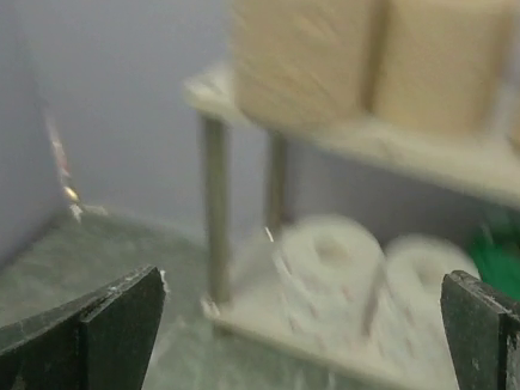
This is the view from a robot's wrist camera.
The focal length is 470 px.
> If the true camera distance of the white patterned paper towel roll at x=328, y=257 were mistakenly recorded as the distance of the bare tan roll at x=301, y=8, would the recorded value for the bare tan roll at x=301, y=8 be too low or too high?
too high
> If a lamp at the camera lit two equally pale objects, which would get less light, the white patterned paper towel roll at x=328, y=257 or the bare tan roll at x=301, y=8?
the white patterned paper towel roll
